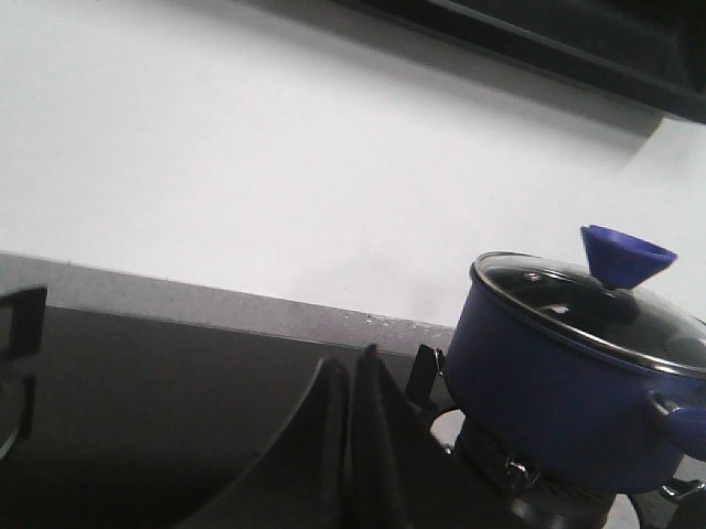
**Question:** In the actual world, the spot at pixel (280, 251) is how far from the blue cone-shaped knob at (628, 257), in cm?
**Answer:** 35.0 centimeters.

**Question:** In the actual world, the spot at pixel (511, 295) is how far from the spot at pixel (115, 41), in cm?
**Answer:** 40.3 centimeters.

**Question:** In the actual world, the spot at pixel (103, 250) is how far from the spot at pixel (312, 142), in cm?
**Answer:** 23.4 centimeters.

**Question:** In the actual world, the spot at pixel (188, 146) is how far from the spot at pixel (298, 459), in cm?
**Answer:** 49.2 centimeters.

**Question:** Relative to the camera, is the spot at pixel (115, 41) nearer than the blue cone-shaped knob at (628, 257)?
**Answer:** No.

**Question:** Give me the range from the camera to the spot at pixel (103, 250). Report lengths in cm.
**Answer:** 54.1 centimeters.

